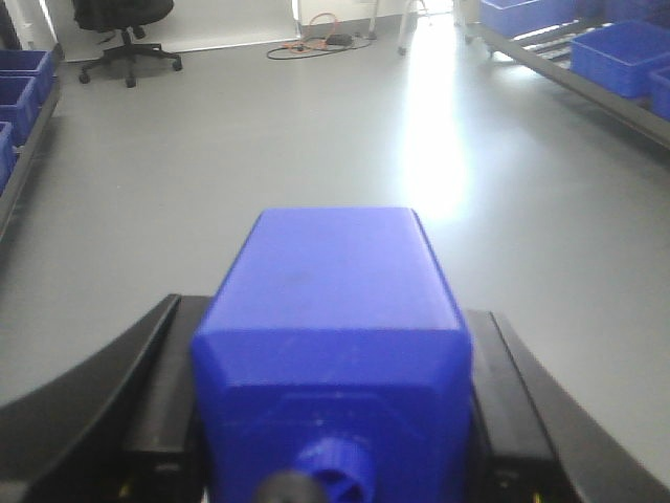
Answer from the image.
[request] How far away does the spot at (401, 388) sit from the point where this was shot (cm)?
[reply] 7.4
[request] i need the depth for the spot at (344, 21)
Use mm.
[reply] 3691
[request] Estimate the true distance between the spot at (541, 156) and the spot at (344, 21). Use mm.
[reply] 2064
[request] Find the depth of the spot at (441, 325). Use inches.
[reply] 3.1
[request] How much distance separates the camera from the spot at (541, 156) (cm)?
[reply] 216.4
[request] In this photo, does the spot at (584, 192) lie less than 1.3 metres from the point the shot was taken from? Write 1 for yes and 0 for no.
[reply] 0
